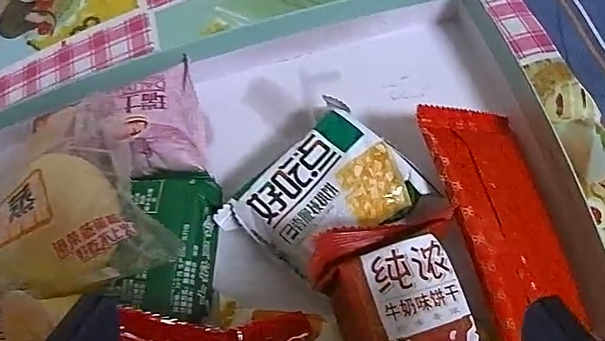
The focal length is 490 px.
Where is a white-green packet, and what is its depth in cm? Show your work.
Pixel: (332, 191)
Endpoints: (274, 251), (388, 143)
Span in the image = sqrt((388 - 274)^2 + (251 - 143)^2) = 157 px
Physical span ≈ 6.3 cm
Depth = focal length * physical span / span in the image = 490 * 6.3 / 157 = 19.7 cm
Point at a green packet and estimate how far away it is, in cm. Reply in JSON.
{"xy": [182, 230], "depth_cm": 19.0}
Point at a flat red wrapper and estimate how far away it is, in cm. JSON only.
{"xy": [498, 214], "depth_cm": 18.2}
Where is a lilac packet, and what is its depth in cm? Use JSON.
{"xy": [151, 119], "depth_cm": 20.6}
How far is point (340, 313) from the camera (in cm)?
16.0
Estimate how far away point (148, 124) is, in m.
0.204
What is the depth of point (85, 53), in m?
0.278
